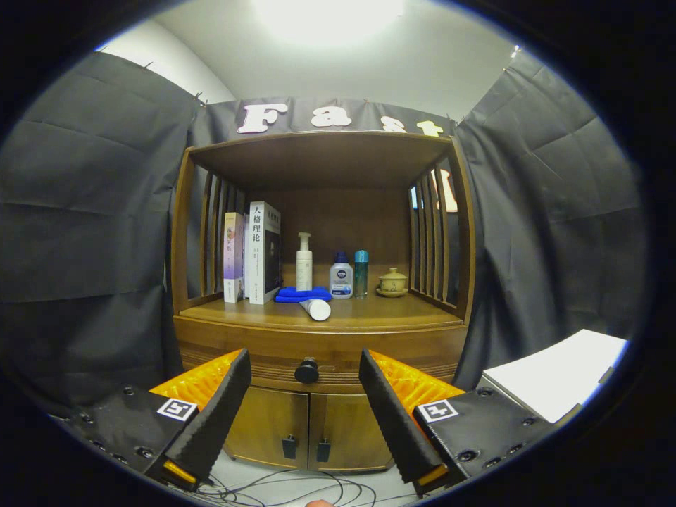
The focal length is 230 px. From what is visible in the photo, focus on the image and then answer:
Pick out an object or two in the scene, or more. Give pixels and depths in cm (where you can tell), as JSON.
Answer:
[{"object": "cabinet", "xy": [321, 338], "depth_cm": 33.9}, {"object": "white board", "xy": [560, 372]}, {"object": "white pump bottle", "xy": [305, 262], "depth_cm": 59.9}, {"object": "teal bottle", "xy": [361, 274], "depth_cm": 60.2}, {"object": "saucer", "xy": [393, 294], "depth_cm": 58.8}, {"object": "folded blue cloth", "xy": [302, 293], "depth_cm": 54.2}]

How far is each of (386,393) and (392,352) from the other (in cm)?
27.7

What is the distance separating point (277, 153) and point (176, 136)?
101.8 cm

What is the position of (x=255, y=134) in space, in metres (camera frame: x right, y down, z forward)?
(-0.442, -0.789, 1.088)

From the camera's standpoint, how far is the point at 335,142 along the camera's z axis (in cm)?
41.0

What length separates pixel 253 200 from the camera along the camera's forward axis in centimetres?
70.8

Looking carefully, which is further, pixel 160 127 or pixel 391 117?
pixel 391 117

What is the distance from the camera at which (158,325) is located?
702mm

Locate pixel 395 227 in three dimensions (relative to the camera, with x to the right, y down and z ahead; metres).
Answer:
(0.182, -0.096, 0.709)

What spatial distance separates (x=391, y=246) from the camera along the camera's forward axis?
705mm

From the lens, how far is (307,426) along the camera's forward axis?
331mm

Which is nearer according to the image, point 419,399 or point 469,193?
point 419,399

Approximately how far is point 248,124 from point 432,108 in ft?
5.195

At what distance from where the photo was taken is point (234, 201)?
618 mm

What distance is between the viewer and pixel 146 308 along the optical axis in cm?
67.7

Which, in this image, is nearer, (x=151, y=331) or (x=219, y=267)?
(x=219, y=267)

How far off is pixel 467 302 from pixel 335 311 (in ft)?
0.842

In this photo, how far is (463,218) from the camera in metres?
0.365
